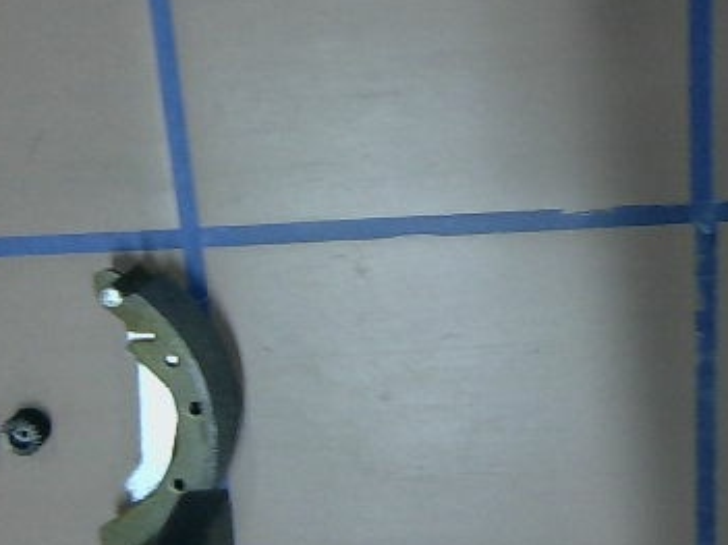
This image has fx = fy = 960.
1. how far the small black toothed bearing gear @ (28, 427) from gripper fingers
Roughly is fine.
Approx. 39 centimetres
